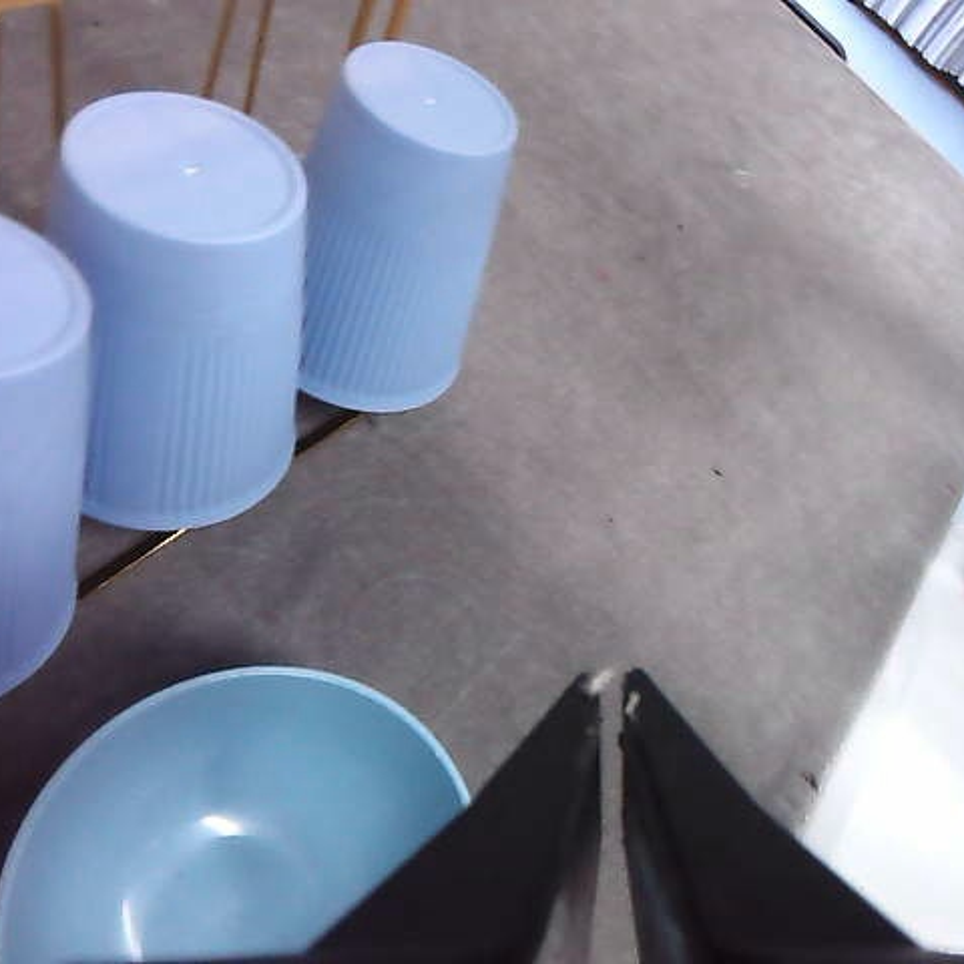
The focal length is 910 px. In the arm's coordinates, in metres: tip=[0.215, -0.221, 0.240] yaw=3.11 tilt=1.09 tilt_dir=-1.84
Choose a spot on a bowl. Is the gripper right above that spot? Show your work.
Bowl: at (215, 824)
Spot straight below the gripper: below the image
Error right in the image ≈ -0.042 m
Error up in the image ≈ 0.043 m
Image right, in the arm's axes = (cos(yaw), sin(yaw)) = (cos(3.11), sin(3.11)) = (-1.000, 0.032)
Image up, in the arm's axes = (-sin(yaw), cos(yaw)) = (-0.032, -1.000)
Move = error right * image right + error up * image up = -0.042 * (-1.000, 0.032) + 0.043 * (-0.032, -1.000) = (0.041, -0.044) m
Goal = tip + move = (0.215, -0.221) + (0.041, -0.044) = (0.256, -0.265) m
Distance to move = sqrt(0.041^2 + (-0.044)^2) = 0.060 m
Lined up (within 0.02 m)? 0.060 >= 0.02, so no
